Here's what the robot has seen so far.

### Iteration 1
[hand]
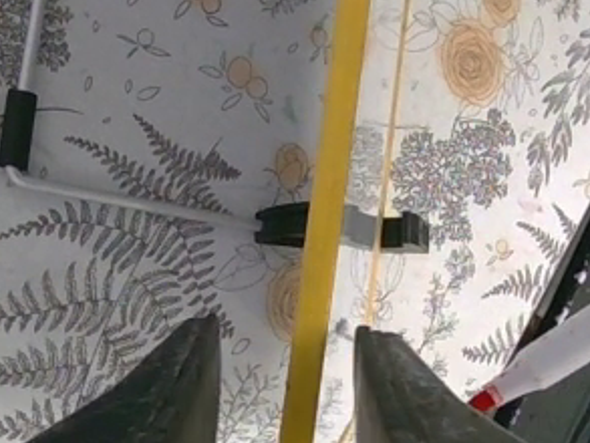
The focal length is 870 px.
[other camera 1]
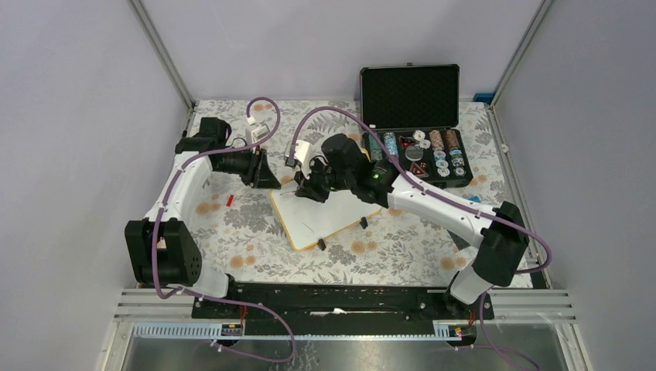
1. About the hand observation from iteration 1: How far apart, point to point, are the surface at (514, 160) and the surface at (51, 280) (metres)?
About 0.240m.
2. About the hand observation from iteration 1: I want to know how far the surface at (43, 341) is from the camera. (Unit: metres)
About 0.306m.

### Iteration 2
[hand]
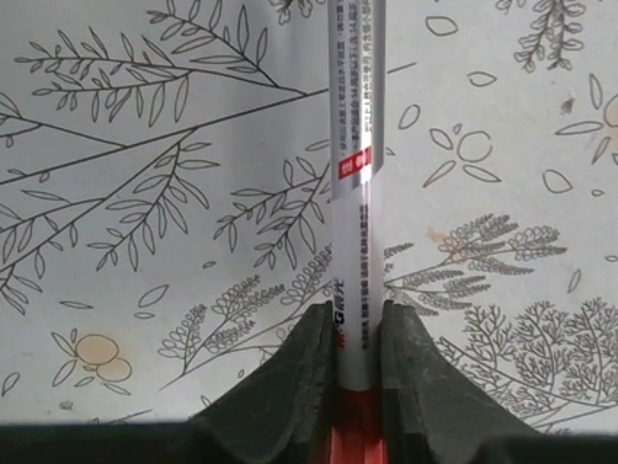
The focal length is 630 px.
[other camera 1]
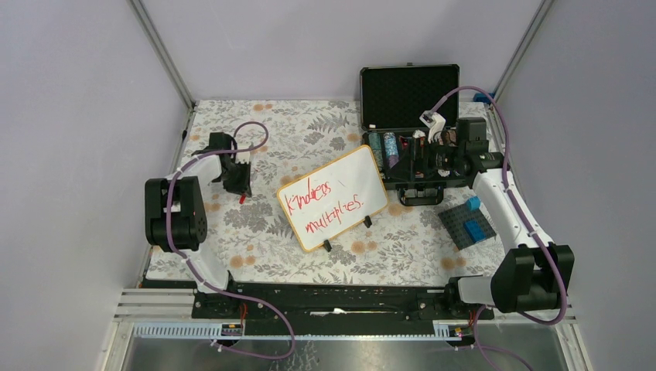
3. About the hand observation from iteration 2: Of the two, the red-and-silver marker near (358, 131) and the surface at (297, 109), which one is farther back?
The surface at (297, 109).
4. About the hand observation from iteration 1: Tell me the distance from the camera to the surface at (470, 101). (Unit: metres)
About 0.419m.
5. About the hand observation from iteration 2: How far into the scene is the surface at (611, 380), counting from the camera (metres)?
About 0.183m.
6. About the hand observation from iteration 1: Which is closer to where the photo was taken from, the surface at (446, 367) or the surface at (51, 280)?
The surface at (51, 280).
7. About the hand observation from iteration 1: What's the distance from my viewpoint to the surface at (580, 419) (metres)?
About 0.454m.
